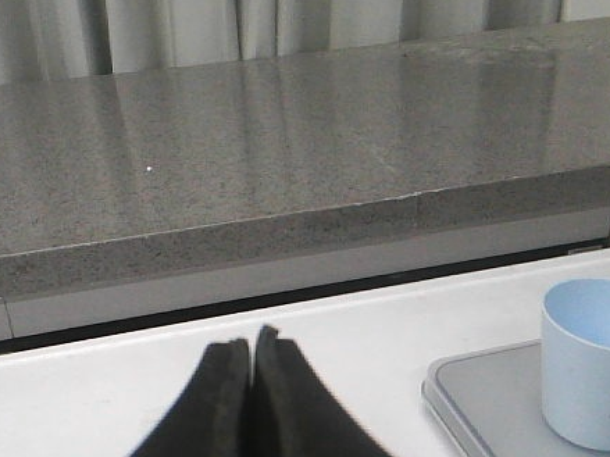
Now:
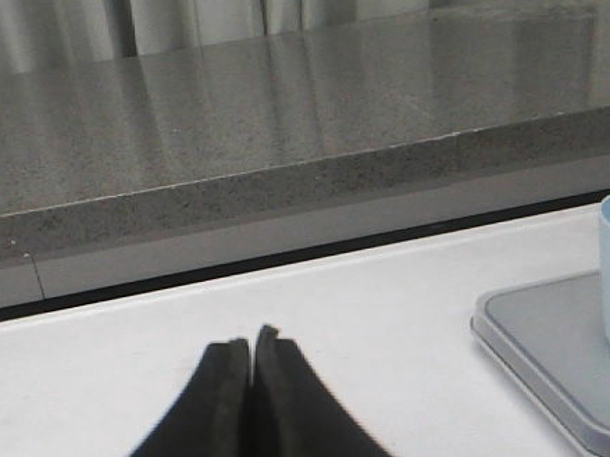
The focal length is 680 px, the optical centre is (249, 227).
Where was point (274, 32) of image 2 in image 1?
[249, 57]
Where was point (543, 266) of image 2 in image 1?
[493, 325]
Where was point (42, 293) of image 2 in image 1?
[11, 333]
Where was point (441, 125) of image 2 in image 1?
[404, 183]
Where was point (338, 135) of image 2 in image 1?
[306, 187]
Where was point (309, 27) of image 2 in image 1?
[283, 53]
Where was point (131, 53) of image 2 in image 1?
[106, 70]
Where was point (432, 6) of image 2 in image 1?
[403, 39]
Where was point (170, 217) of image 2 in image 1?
[141, 264]
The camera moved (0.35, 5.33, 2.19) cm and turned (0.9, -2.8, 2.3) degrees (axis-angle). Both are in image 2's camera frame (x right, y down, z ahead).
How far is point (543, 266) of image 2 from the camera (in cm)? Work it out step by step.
In image 1: (493, 325)
Lens distortion: small
With the camera's turn undone = (493, 325) rotated by (-0.9, 2.8, -2.3) degrees = (536, 327)
Parallax in y = 327 − 266 = 61 px
Pixels from centre = 327 − 227 = 100 px
Depth = (focal length × move down − pixels from centre × move ahead) / parallax = (680 × 5.33 − 100 × 2.19) / 61 = (3624.4 − 219) / 61 = 3405.4 / 61 = 55.8 cm
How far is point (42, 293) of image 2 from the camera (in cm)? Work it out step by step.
In image 1: (11, 333)
Lens distortion: small
With the camera's turn undone = (11, 333) rotated by (-0.9, 2.8, -2.3) degrees = (52, 351)
Parallax in y = 351 − 293 = 58 px
Pixels from centre = 351 − 227 = 124 px
Depth = (focal length × move down − pixels from centre × move ahead) / parallax = (680 × 5.33 − 124 × 2.19) / 58 = (3624.4 − 271.56) / 58 = 3352.84 / 58 = 57.8 cm
